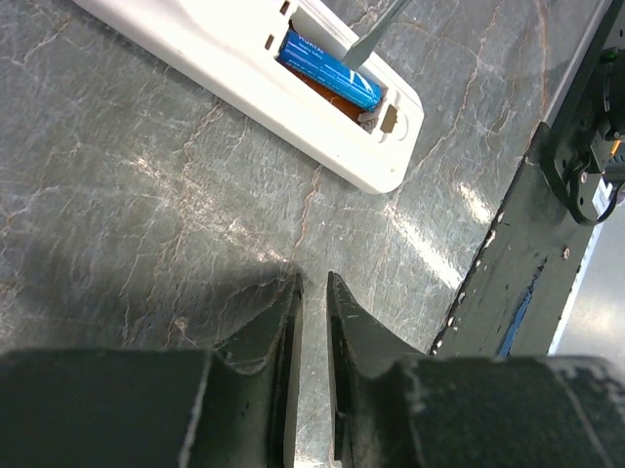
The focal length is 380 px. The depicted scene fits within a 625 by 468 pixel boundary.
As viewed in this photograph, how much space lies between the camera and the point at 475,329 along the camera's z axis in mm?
225

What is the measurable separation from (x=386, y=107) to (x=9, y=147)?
12.0 centimetres

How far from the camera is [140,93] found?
117 mm

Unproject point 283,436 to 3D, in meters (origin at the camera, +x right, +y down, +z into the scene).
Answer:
(-0.008, 0.045, 0.085)

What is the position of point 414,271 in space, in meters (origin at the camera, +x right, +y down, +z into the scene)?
(0.048, 0.019, 0.193)

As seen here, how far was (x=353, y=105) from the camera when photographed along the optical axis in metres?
0.148

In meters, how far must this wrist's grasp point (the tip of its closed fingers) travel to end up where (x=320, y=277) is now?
0.011

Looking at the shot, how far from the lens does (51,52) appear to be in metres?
0.103

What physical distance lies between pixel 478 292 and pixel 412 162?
9.2 cm

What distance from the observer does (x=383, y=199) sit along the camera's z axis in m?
0.178

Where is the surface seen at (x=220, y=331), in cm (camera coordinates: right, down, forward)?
(-3.5, 3.4, 13.6)

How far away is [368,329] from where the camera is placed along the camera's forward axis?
92 millimetres

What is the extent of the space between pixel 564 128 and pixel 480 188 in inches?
3.70

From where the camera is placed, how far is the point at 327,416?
0.166 meters

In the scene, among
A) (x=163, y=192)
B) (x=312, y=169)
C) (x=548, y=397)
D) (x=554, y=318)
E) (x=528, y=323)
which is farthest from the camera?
(x=554, y=318)

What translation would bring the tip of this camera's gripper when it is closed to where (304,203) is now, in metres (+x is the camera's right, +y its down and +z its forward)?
(-0.003, -0.032, 0.004)

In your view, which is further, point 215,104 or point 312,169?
point 312,169

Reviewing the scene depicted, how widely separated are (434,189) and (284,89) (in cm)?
10.5

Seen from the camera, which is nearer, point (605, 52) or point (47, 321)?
point (47, 321)

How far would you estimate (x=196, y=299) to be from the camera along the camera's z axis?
13.1 centimetres

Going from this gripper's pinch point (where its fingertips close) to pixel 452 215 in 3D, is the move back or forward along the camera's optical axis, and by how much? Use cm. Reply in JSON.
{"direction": "forward", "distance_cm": 5.9}

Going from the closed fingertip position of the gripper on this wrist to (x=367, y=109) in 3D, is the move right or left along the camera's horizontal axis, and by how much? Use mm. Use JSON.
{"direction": "right", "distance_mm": 21}

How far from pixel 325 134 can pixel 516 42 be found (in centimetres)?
17.5

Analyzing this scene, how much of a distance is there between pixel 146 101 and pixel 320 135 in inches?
2.26

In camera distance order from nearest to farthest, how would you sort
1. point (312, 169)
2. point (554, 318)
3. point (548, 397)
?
point (548, 397)
point (312, 169)
point (554, 318)

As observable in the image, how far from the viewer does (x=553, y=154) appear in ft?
0.829

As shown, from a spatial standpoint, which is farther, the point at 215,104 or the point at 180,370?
the point at 215,104
